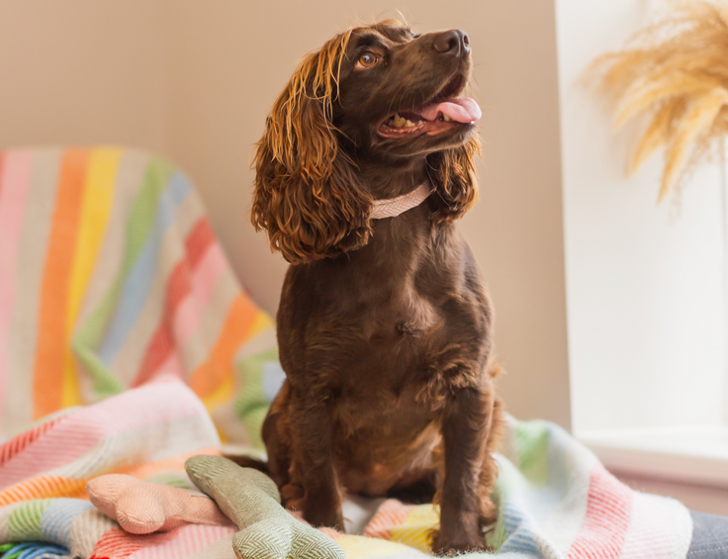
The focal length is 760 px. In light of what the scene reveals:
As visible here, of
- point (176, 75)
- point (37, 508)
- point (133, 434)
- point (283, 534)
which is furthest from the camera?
point (176, 75)

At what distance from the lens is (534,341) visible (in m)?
1.59

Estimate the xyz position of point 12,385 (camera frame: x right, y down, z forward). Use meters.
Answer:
(-0.87, 0.26, 1.85)

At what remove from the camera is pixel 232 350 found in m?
1.98

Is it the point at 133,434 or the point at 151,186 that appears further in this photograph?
the point at 151,186

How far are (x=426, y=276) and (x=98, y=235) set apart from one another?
129 centimetres

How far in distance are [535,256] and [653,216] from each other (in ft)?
0.98

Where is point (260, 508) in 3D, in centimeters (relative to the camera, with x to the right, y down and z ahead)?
(-14, 31, 101)

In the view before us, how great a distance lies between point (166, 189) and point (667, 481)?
1482 mm

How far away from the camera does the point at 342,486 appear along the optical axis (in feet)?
4.13

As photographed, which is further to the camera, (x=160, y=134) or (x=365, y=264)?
(x=160, y=134)

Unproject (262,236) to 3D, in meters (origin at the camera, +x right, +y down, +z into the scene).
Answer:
(-0.29, -0.12, 2.19)

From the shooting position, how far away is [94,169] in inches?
82.8

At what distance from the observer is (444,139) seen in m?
0.97

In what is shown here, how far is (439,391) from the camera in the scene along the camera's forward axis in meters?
1.09

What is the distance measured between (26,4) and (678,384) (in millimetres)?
2088

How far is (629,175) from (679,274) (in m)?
0.26

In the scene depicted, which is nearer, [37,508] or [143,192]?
[37,508]

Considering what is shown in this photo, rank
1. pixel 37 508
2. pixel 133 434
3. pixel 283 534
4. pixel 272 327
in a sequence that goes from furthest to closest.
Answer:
pixel 272 327 → pixel 133 434 → pixel 37 508 → pixel 283 534

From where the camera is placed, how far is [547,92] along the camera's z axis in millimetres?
1504

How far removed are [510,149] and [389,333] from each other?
0.68 m

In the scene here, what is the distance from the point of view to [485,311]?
1103 mm

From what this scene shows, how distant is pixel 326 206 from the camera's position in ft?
3.27
